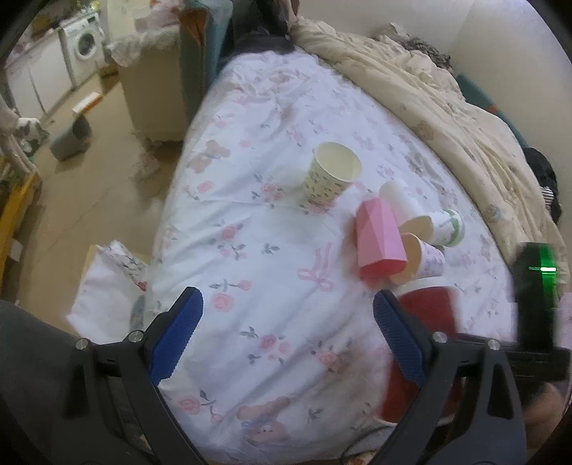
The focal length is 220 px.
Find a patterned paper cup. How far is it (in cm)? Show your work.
Position in the image: (336, 167)
Edges: (310, 168), (353, 182)
Size in pixels = √((353 − 310)² + (182 − 168)²) = 45 px
Actual size ≈ 5.7 cm
Depth = focal length × actual size / size in pixels = 220 × 5.7 / 45 = 27.9 cm
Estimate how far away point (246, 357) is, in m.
0.187
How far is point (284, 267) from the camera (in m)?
0.255
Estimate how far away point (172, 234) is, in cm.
22.7
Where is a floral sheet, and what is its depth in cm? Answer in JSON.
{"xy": [281, 375], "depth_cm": 18.7}
